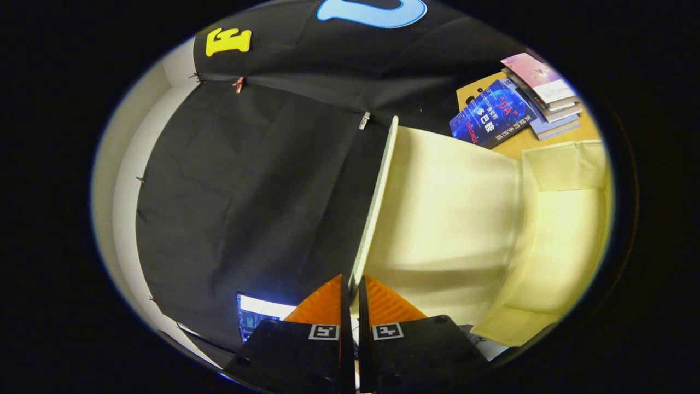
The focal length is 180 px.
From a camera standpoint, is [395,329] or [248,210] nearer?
[395,329]

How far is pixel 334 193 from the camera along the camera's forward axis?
75.5 centimetres

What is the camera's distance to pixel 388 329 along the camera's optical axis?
6.1cm

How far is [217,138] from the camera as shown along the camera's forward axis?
59.2cm

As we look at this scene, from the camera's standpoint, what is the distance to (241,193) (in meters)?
0.641

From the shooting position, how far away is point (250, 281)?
633mm

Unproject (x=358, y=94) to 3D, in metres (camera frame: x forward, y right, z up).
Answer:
(0.685, 0.017, 0.582)

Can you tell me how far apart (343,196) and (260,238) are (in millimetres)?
414

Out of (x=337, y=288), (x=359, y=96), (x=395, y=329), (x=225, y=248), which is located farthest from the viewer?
(x=359, y=96)

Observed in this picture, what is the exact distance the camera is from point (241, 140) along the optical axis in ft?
2.080

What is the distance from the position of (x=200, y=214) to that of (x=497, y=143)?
42.85 inches

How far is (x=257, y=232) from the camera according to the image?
0.662 metres

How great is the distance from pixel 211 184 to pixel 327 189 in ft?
1.754

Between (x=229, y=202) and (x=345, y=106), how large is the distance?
725 millimetres

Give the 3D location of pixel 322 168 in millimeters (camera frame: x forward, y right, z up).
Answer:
(741, -138, 174)

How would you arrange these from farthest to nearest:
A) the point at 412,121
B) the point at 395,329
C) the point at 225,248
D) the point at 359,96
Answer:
the point at 412,121 > the point at 359,96 > the point at 225,248 > the point at 395,329

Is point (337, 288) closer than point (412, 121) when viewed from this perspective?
Yes

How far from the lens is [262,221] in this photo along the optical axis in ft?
2.195

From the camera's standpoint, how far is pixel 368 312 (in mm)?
83

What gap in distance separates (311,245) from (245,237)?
0.291m

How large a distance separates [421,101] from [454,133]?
370mm

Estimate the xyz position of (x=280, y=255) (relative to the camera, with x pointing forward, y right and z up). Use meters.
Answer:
(0.687, -0.313, -0.248)
